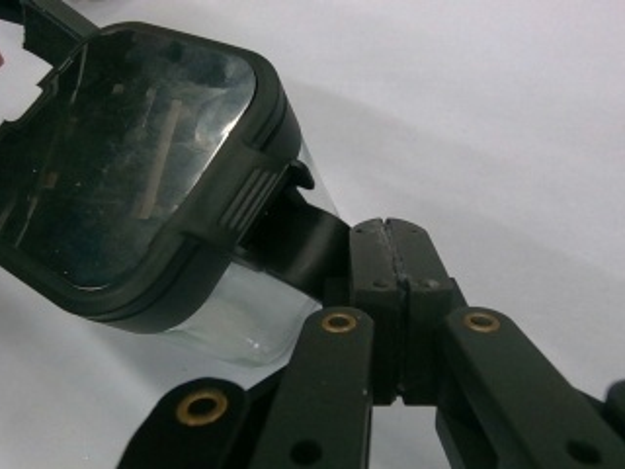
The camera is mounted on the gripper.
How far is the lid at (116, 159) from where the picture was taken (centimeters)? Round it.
10 centimeters.
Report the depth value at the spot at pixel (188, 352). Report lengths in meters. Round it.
0.18 meters.
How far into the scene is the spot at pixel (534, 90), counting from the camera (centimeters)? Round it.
18 centimeters.
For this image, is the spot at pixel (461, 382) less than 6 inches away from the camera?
Yes.
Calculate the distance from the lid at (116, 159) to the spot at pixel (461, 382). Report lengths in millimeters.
88 millimeters.
